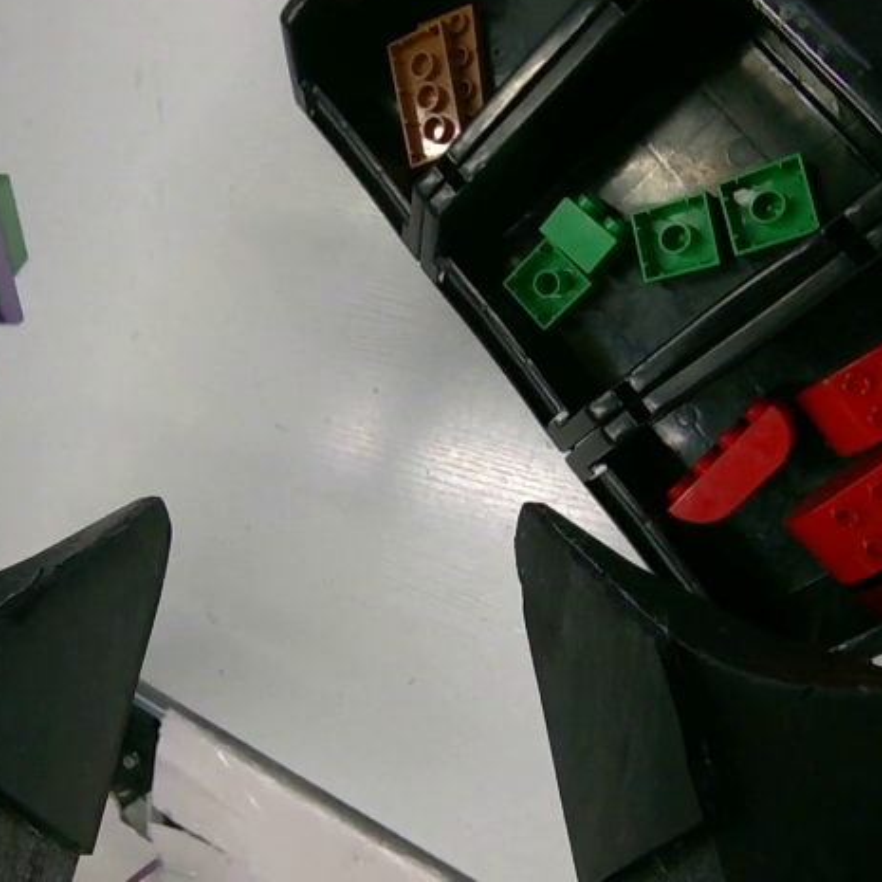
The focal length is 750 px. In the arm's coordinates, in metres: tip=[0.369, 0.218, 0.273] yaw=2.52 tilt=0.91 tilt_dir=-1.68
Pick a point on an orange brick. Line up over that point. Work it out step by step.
Orange brick: at (437, 80)
Where the gripper would land: (597, 426)
Offset right in the picture ≈ -0.098 m
Offset up in the picture ≈ 0.163 m
Picture right, in the arm's axes = (cos(yaw), sin(yaw)) = (cos(2.52), sin(2.52)) = (-0.813, 0.582)
Picture up, in the arm's axes = (-sin(yaw), cos(yaw)) = (-0.582, -0.813)
Move = offset right · picture right + offset up · picture up = -0.098 · (-0.813, 0.582) + 0.163 · (-0.582, -0.813) = (-0.015, -0.190) m
New position = tip + move = (0.369, 0.218) + (-0.015, -0.190) = (0.354, 0.028) m
Distance to move = √((-0.015)² + (-0.190)²) = 0.191 m
Already lined up (within 0.02 m)? 0.191 ≥ 0.02, so no
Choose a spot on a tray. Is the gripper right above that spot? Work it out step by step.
Tray: at (348, 133)
Where the gripper would land: (597, 426)
Offset right in the picture ≈ -0.140 m
Offset up in the picture ≈ 0.140 m
Picture right, in the arm's axes = (cos(yaw), sin(yaw)) = (cos(2.52), sin(2.52)) = (-0.813, 0.582)
Picture up, in the arm's axes = (-sin(yaw), cos(yaw)) = (-0.582, -0.813)
Move = offset right · picture right + offset up · picture up = -0.140 · (-0.813, 0.582) + 0.140 · (-0.582, -0.813) = (0.032, -0.195) m
New position = tip + move = (0.369, 0.218) + (0.032, -0.195) = (0.401, 0.023) m
Distance to move = √(0.032² + (-0.195)²) = 0.198 m
Lined up (within 0.02 m)? 0.198 ≥ 0.02, so no
